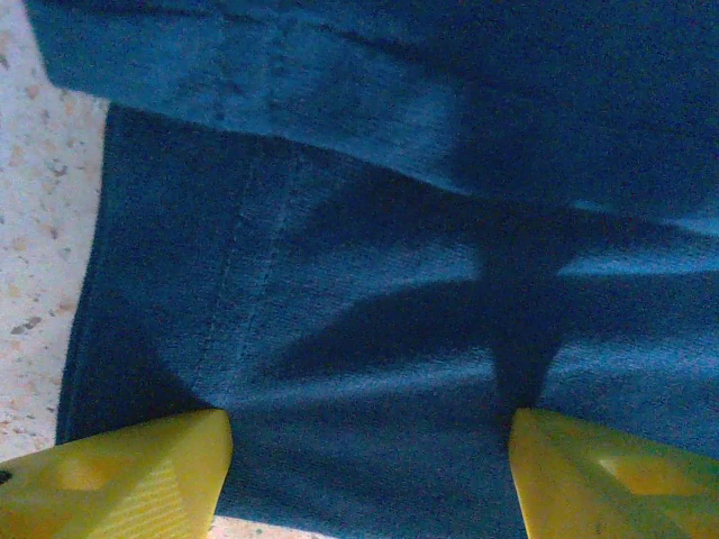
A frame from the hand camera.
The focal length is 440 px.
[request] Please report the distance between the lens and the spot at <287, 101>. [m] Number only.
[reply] 0.065
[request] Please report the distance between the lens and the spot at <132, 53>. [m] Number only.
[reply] 0.062
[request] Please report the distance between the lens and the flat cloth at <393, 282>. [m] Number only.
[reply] 0.079
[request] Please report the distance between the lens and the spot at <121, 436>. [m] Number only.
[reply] 0.075
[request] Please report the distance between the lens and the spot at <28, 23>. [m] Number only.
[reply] 0.063
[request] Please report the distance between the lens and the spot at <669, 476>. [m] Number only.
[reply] 0.066
